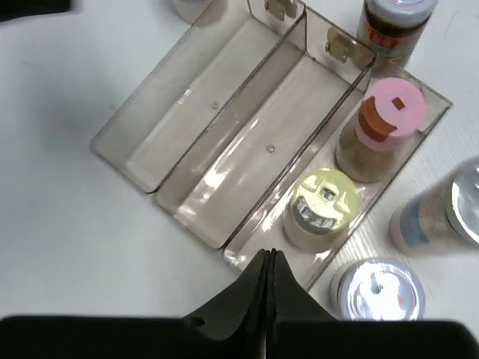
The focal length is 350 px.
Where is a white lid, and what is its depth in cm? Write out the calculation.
Pixel: (399, 12)
Edge pixels: (372, 13), (431, 13)
Size in the image = 431 - 372 = 59 px
Actual size ≈ 4.8 cm
Distance = focal length · actual size / size in the image = 350 · 4.8 / 59 = 28.5 cm
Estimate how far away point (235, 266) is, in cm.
35.5
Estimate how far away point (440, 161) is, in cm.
36.1
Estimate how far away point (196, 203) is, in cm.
36.6
